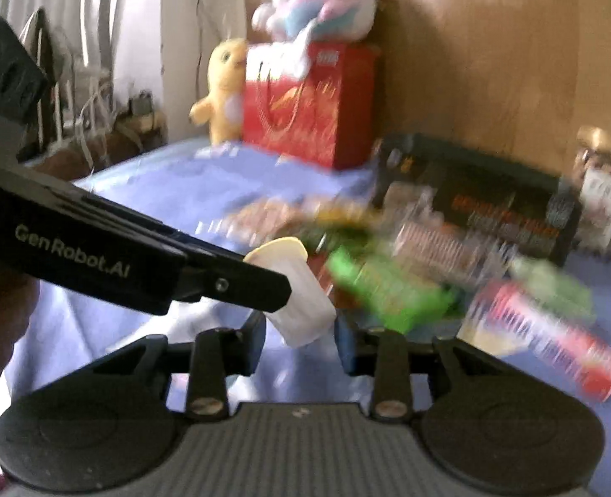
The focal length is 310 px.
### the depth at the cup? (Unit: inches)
about 5.3 in

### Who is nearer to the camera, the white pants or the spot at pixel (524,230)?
white pants not found

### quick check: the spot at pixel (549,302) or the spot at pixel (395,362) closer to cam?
the spot at pixel (395,362)

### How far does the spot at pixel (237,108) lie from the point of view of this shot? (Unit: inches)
about 21.0 in

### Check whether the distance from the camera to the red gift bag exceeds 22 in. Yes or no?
no

